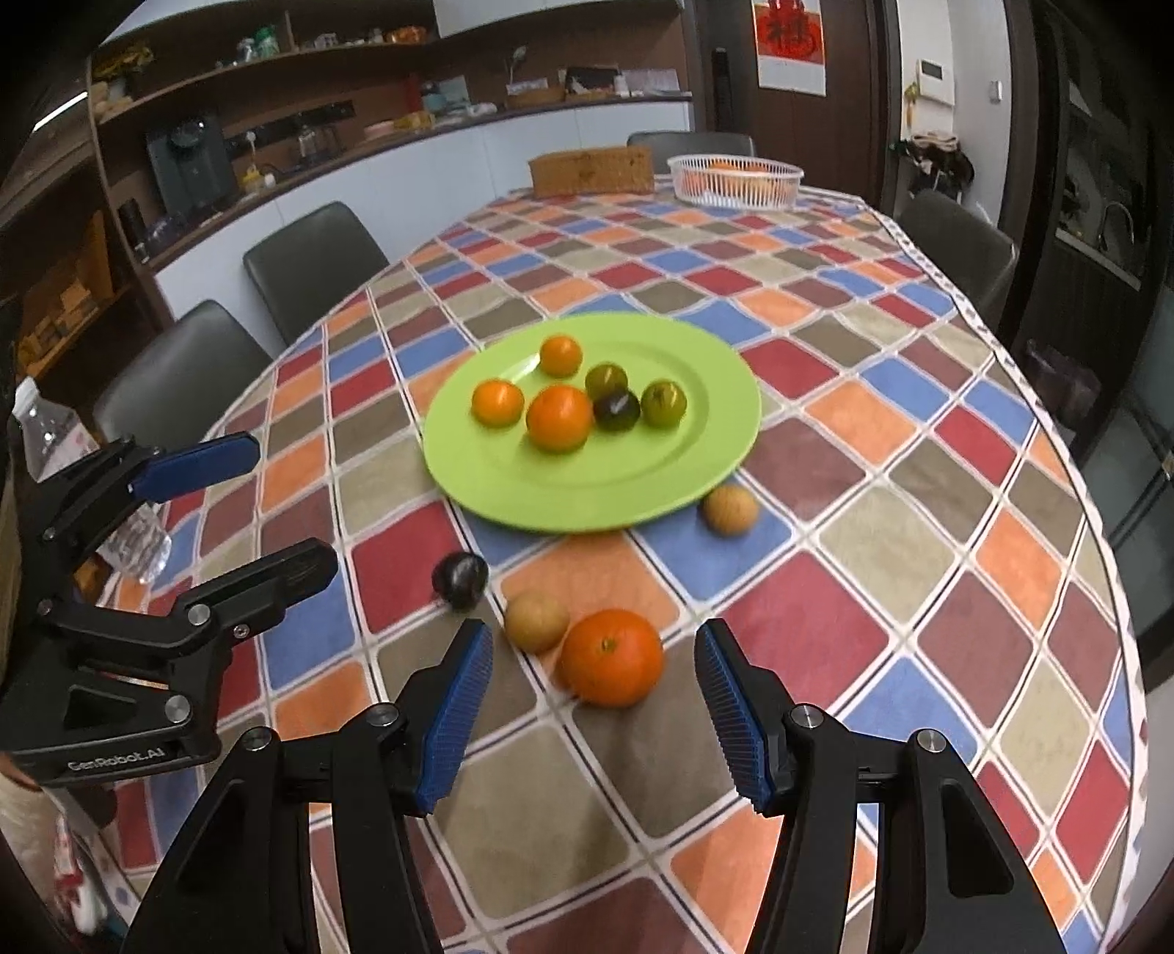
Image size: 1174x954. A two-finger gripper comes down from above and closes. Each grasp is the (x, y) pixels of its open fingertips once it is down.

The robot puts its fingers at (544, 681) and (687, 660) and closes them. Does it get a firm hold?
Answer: Yes

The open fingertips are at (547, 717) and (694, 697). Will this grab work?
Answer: No

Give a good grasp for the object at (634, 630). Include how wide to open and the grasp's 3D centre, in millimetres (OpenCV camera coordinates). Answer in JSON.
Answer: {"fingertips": [[544, 684], [686, 651]], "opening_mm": 62, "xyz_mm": [9, 69, 183]}

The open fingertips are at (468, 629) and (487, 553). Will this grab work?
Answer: Yes

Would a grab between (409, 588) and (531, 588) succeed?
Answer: Yes

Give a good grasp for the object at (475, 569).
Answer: [[429, 616], [508, 560]]

